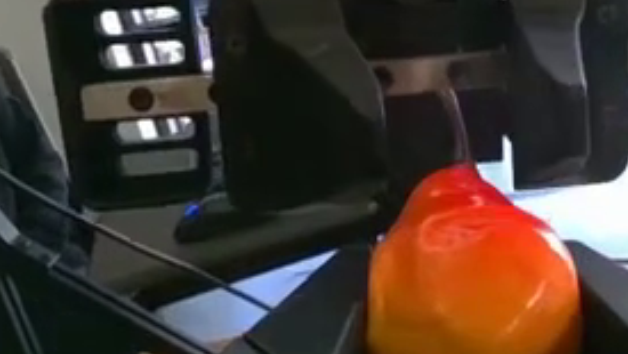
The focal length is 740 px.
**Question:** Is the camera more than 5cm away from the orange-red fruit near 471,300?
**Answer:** Yes

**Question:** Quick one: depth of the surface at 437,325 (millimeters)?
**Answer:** 85mm

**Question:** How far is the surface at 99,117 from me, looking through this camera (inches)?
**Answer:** 7.7in

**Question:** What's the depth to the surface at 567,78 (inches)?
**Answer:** 5.0in

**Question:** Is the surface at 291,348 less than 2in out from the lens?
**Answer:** No

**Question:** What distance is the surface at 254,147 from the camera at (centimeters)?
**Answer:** 17.9cm

